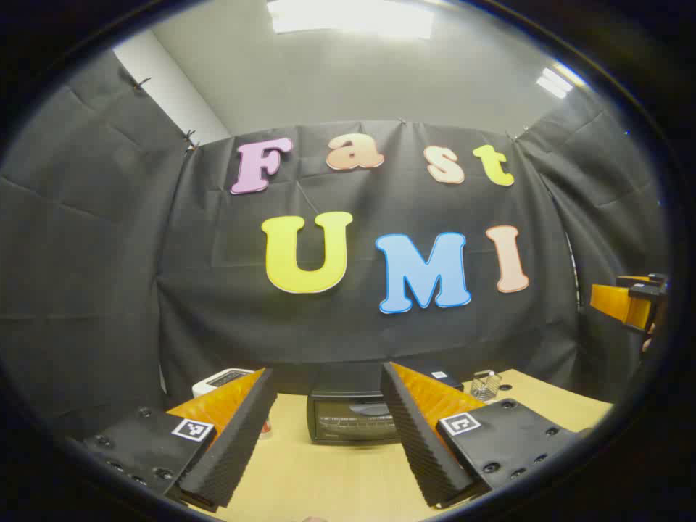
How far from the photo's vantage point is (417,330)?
79.2cm

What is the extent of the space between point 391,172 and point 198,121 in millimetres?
1989

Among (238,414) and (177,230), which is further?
(177,230)

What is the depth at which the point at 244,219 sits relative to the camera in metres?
0.902

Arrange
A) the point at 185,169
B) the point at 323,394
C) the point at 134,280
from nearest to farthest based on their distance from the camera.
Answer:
the point at 323,394
the point at 134,280
the point at 185,169

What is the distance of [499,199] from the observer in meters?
0.939

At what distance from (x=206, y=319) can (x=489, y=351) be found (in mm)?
1160

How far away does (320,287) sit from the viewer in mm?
812

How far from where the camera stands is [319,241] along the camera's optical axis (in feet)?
2.878

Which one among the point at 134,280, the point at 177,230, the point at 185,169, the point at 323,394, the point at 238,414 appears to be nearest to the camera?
the point at 238,414

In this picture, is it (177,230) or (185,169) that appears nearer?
(177,230)

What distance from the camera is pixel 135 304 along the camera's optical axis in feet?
1.959

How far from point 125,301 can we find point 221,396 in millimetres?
887

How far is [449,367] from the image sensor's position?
749 mm

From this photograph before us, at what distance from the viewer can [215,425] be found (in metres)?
0.065

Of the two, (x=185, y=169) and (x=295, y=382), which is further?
(x=185, y=169)

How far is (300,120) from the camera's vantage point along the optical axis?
2.055 metres

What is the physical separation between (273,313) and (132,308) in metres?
0.587

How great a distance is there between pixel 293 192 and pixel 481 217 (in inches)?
33.28

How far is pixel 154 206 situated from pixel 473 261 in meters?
1.436

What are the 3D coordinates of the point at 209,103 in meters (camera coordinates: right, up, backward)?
(-1.418, 1.990, -1.603)

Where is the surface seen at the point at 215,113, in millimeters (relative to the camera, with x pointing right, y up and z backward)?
(-1404, 1921, -1775)

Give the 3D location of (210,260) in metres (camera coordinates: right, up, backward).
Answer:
(-0.564, 0.004, -0.836)
